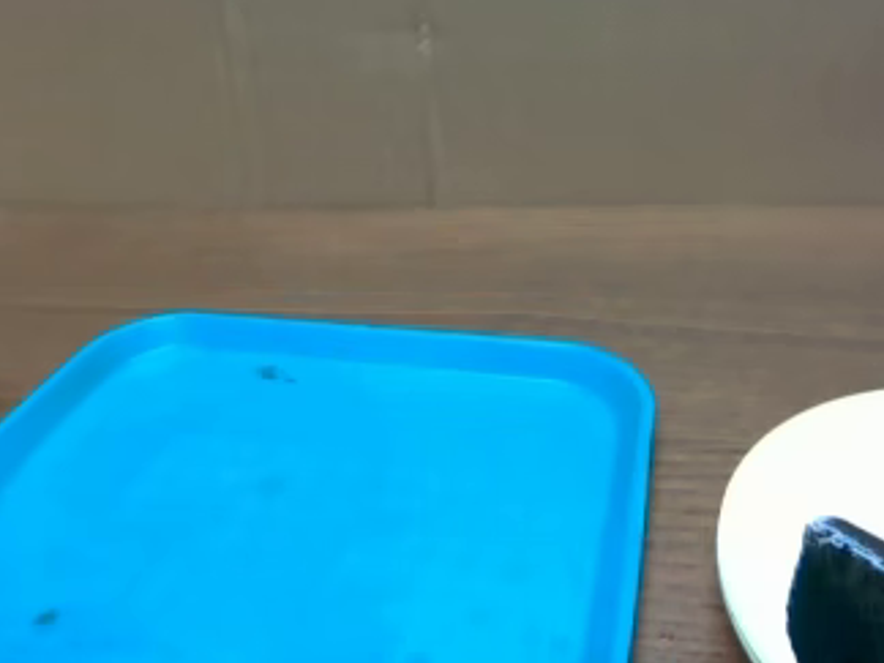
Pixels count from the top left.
the large turquoise rectangular plastic tray at (290, 530) horizontal offset from tool tip (cm; use signs: + is right): -3
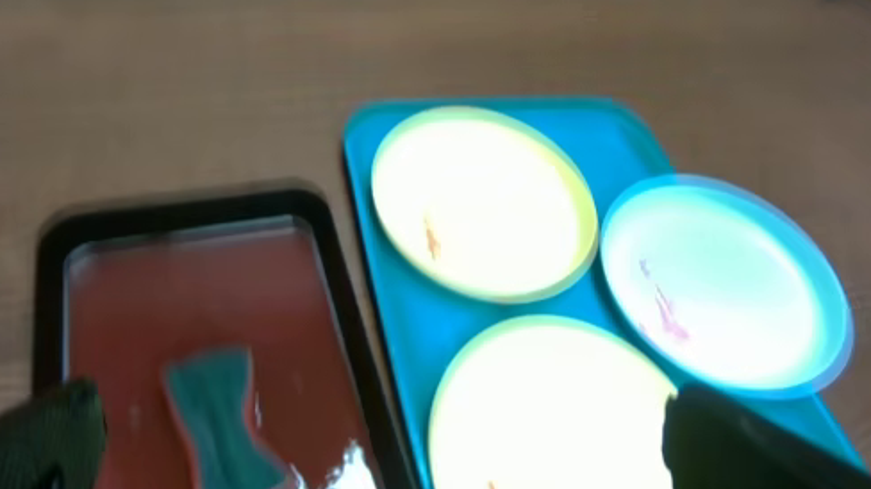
the blue plate at (432, 318) horizontal offset from tool tip (cm; count right as positive): +3
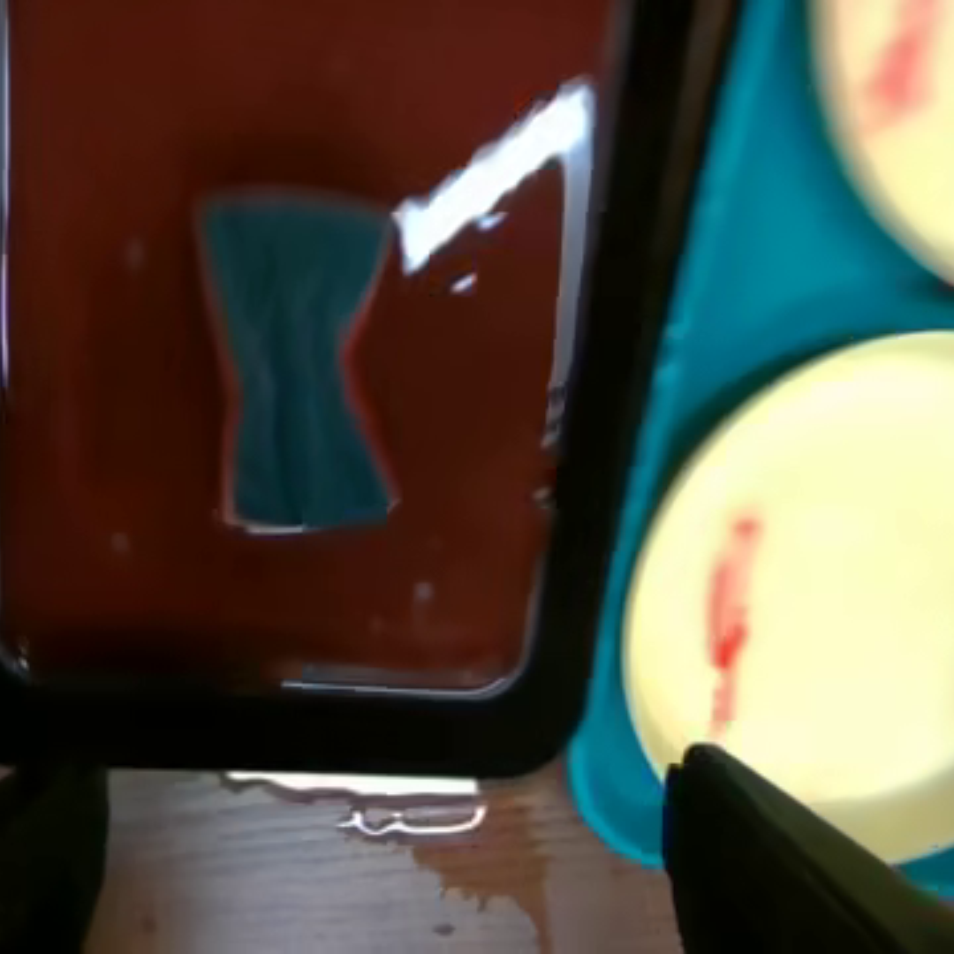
the blue plate at (801, 282) horizontal offset from tool tip (cm; count right as positive): +13
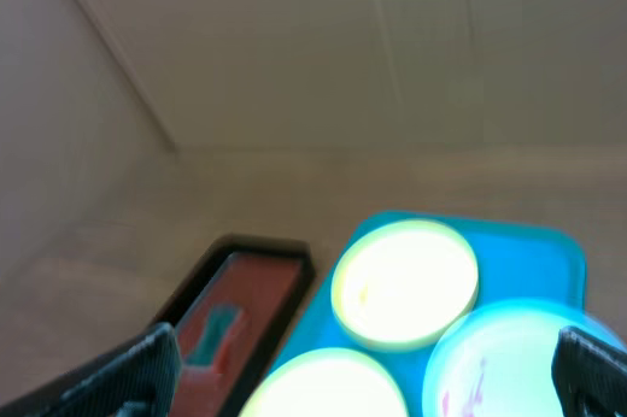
the large turquoise rectangular plastic tray at (529, 257) horizontal offset from tool tip (cm; use signs: + is right): +20
